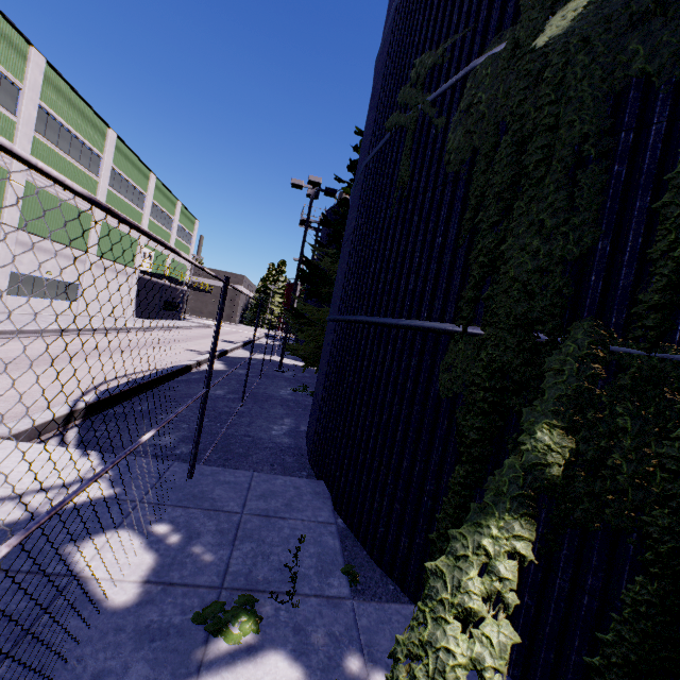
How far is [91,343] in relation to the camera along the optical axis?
16391 millimetres

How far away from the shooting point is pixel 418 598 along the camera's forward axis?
3.58 m

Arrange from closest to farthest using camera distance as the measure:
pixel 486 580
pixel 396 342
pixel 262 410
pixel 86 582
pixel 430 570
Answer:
pixel 486 580 < pixel 430 570 < pixel 86 582 < pixel 396 342 < pixel 262 410

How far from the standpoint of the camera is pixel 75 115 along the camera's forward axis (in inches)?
915

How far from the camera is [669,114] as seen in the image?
252 centimetres

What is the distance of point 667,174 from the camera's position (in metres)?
2.47

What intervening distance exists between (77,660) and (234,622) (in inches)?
40.6

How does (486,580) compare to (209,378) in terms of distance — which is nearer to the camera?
(486,580)

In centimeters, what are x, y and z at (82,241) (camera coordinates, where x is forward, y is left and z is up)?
(2631, 1994, 761)

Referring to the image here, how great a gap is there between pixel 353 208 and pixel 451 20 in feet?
11.0

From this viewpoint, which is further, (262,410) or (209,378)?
(262,410)

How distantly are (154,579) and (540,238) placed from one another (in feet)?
15.0

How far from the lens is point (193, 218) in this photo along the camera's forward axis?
49.7 m

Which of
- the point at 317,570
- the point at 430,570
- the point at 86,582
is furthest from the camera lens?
the point at 317,570

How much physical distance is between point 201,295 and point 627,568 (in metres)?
79.9

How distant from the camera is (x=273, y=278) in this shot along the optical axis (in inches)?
3118

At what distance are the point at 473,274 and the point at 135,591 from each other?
4299 mm

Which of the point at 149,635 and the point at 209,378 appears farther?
the point at 209,378

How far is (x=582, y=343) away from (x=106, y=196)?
1396 inches

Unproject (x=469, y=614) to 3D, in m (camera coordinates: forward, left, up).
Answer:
(1.76, -0.67, -1.42)

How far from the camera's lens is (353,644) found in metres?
2.84

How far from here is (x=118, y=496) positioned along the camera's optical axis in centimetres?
424

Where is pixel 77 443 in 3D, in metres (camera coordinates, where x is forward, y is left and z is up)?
(6.32, 4.89, -1.92)
